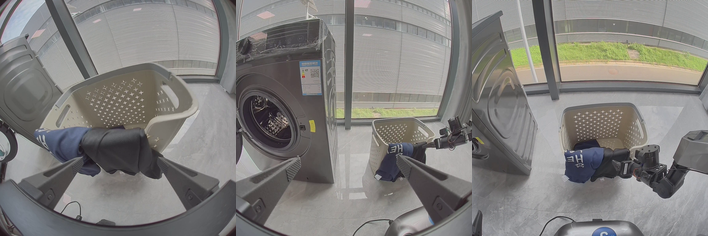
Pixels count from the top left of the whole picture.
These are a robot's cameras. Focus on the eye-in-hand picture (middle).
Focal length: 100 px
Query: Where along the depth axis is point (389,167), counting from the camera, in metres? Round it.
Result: 0.49 metres
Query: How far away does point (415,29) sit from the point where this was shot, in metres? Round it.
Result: 0.79 metres
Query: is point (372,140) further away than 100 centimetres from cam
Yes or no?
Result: No
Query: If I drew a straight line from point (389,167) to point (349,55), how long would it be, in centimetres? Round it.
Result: 87 centimetres
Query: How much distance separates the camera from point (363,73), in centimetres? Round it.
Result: 102 centimetres
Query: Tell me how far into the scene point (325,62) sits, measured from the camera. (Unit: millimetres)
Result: 275 millimetres
